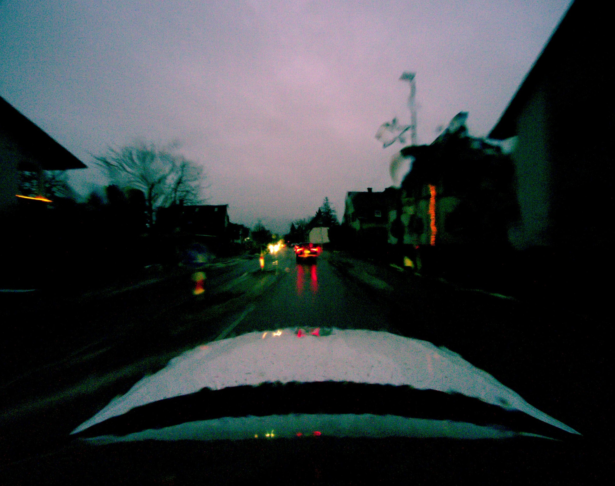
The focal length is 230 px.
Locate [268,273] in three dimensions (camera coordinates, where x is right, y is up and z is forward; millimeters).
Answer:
(-2174, -1570, 11674)

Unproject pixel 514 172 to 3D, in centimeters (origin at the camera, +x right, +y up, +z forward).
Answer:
(900, 304, 1021)

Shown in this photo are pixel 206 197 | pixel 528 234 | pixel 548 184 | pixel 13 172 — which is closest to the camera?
pixel 548 184

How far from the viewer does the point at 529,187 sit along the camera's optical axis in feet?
31.7

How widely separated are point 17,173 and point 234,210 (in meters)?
15.9

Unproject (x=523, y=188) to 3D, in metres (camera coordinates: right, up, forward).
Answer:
(9.11, 2.27, 9.90)

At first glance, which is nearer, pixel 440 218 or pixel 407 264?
pixel 407 264

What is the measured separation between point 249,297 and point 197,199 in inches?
739

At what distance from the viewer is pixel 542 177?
9147 mm

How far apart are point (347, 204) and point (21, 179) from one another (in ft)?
123

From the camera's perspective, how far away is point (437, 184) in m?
17.0

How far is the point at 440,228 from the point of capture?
16904mm

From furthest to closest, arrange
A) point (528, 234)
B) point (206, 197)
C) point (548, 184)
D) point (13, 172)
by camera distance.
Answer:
1. point (206, 197)
2. point (13, 172)
3. point (528, 234)
4. point (548, 184)

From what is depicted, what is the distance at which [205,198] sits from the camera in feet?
71.6

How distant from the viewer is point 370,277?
9.71 metres

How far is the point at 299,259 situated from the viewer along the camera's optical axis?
18.9 metres

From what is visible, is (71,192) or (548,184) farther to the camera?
(71,192)

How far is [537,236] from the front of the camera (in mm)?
9373

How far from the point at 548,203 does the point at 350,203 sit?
1295 inches

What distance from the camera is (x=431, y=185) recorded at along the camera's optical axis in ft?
55.7

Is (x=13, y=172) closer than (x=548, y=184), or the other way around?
(x=548, y=184)

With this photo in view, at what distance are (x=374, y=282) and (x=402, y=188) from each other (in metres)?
15.8

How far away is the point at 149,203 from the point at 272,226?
50.7 feet
